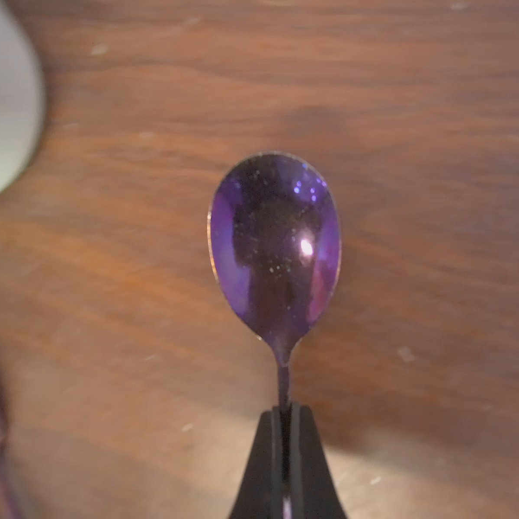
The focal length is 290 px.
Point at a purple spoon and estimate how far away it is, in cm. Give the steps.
Position in the image: (273, 217)
Opposite edges: (221, 288), (338, 273)
Span in the image = sqrt((338 - 221)^2 + (288 - 273)^2) = 118 px
Actual span: about 3.4 cm
Depth = focal length * actual span / span in the image = 290 * 3.4 / 118 = 8.4 cm
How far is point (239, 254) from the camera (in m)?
0.083
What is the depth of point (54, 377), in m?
0.132
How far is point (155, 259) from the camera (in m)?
0.121
